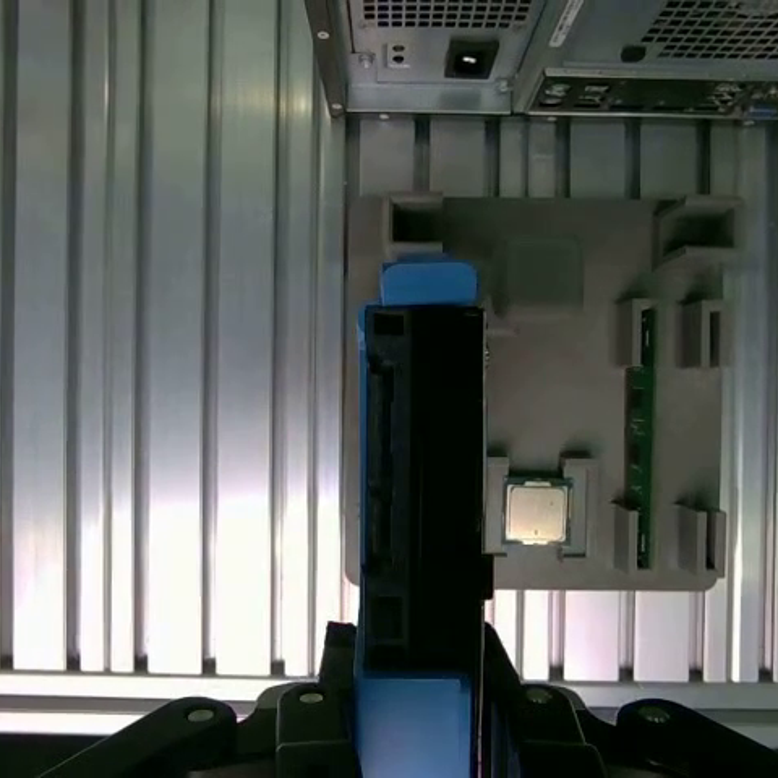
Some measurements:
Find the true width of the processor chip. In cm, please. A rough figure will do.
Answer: 3
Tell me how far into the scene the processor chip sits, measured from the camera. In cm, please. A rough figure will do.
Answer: 34
